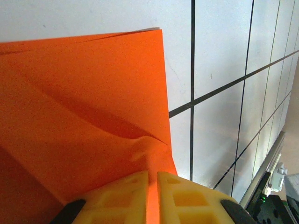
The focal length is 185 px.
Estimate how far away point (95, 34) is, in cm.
6.2
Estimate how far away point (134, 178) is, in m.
0.081
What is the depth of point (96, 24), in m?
0.062
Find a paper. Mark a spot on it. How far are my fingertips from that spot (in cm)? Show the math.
Where the fingertips would meet: pixel (151, 180), depth ≈ 9.4 cm
Paper: pixel (84, 102), depth ≈ 6.4 cm
Forward = object depth - fingertip depth = 6.4 - 9.4 = -3.0 cm
Right of the fingertips ≈ -2.4 cm
Down from the fingertips ≈ -3.8 cm
Distance = sqrt(forward^2 + right^2 + down^2) = sqrt((-3.0)^2 + (-2.4)^2 + (-3.8)^2) = 5.4 cm
